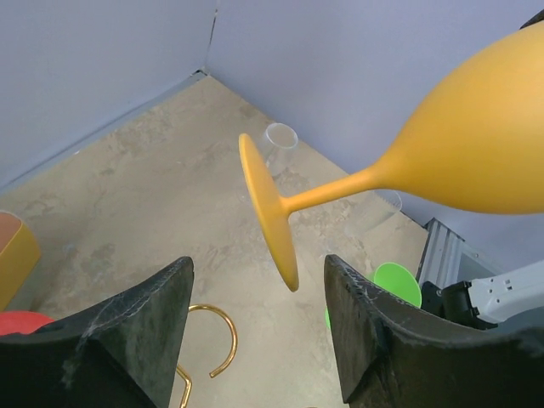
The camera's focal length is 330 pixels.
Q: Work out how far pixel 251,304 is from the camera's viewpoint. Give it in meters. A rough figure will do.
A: 0.57
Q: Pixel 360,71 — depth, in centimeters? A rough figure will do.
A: 71
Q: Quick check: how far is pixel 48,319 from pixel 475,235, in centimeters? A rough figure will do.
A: 91
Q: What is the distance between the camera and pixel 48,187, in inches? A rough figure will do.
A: 22
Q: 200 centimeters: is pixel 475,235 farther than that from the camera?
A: no
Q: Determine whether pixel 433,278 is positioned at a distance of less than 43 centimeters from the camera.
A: no
